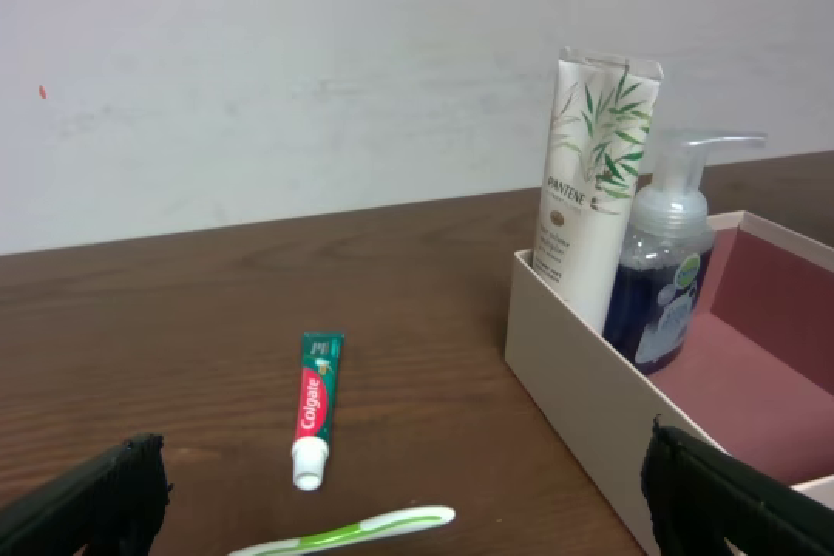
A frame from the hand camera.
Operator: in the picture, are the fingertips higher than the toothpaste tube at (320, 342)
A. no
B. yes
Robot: A
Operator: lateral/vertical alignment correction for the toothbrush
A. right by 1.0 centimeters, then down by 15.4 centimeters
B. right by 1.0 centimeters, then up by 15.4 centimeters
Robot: A
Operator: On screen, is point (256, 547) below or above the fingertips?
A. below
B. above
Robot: A
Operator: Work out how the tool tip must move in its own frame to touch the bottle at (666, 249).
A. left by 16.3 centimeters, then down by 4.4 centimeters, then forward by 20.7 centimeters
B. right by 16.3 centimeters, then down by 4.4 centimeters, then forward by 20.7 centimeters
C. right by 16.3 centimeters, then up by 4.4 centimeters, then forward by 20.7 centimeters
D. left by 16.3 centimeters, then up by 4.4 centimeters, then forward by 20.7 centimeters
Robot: B
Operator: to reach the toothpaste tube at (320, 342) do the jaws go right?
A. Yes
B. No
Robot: B
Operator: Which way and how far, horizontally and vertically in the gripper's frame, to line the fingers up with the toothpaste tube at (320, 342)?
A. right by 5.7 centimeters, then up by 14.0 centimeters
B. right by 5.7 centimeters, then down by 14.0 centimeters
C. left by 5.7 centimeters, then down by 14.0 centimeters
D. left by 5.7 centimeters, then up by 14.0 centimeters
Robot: C
